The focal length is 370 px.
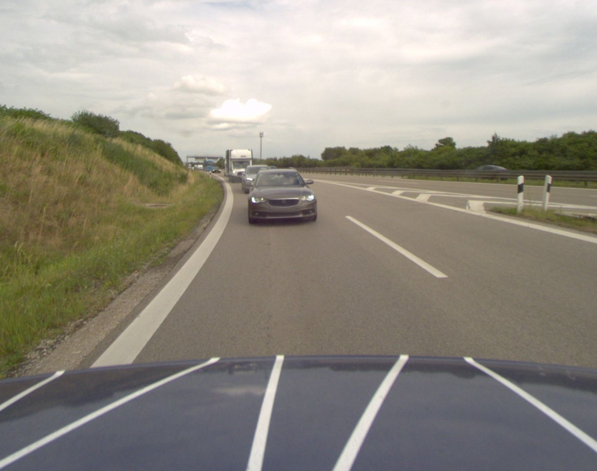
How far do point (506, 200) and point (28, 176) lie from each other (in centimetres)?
1727

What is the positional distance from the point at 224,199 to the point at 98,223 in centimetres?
747

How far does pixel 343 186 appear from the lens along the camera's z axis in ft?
84.9

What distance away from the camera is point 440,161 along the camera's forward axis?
58696 millimetres

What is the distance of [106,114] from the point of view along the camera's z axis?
58.6 metres

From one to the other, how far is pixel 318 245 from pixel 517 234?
4420 millimetres

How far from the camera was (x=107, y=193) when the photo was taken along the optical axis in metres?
15.1

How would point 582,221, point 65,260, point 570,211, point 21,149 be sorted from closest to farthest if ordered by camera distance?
1. point 65,260
2. point 582,221
3. point 570,211
4. point 21,149

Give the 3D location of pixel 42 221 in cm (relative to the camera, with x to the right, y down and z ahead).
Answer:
(-693, -37, 966)

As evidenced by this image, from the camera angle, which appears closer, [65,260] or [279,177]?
[65,260]

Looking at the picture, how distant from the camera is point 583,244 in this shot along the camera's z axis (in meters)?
7.28

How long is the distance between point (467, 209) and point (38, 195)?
533 inches

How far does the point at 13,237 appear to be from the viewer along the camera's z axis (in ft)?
26.6

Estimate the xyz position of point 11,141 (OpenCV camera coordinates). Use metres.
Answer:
(-11.18, -3.62, 13.31)

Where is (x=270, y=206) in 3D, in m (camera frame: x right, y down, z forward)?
(-0.72, -0.77, 9.27)

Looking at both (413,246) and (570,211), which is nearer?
(413,246)

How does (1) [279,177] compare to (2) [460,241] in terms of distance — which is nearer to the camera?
(2) [460,241]

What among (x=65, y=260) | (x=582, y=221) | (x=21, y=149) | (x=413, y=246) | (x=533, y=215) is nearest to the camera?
(x=413, y=246)

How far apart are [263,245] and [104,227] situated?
21.6ft

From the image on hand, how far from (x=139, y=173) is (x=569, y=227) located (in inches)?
838

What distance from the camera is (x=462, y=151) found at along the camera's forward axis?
5652 centimetres

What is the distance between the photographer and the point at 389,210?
1288 centimetres

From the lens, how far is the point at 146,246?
782 cm
